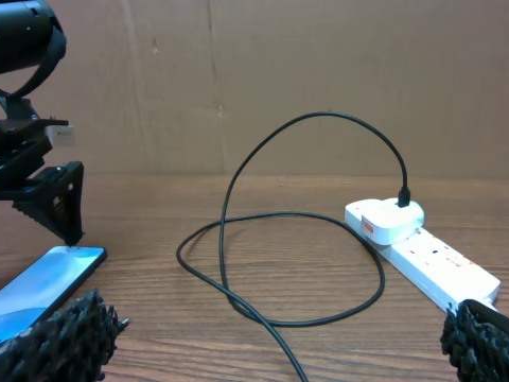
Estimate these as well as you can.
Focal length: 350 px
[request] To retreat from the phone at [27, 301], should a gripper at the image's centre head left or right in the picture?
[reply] right
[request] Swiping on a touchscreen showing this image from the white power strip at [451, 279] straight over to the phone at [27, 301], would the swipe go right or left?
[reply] left
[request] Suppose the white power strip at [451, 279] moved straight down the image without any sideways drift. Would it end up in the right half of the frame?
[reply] yes
